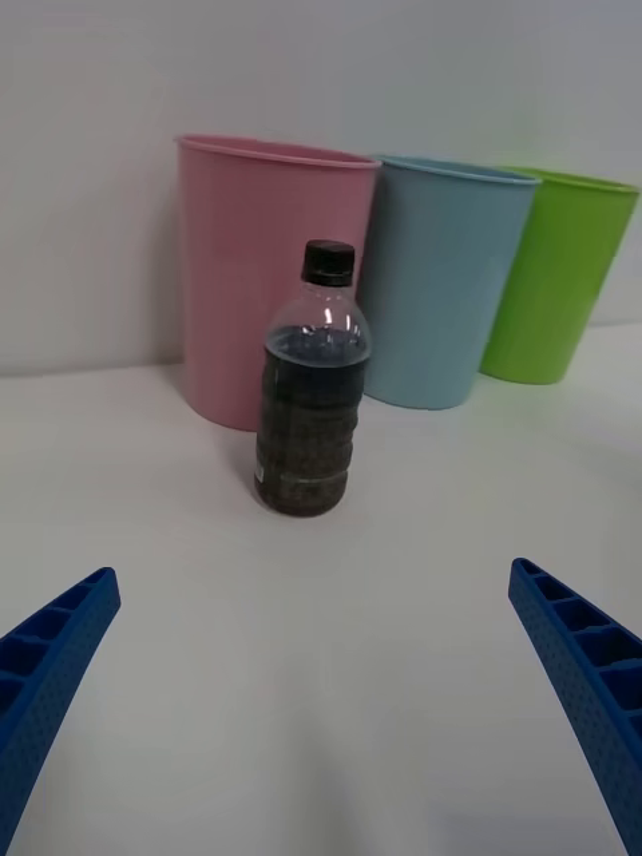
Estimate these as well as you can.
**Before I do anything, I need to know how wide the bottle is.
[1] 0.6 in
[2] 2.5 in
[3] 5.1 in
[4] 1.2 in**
2

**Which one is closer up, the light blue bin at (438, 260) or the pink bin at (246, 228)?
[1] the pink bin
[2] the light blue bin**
1

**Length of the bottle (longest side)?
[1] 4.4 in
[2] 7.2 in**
2

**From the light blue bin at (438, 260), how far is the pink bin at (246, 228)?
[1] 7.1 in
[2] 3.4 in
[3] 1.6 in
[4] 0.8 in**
1

